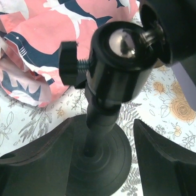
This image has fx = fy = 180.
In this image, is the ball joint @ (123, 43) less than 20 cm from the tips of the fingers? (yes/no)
yes
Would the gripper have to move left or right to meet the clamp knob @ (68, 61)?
left
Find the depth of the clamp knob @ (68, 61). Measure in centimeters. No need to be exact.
9 cm
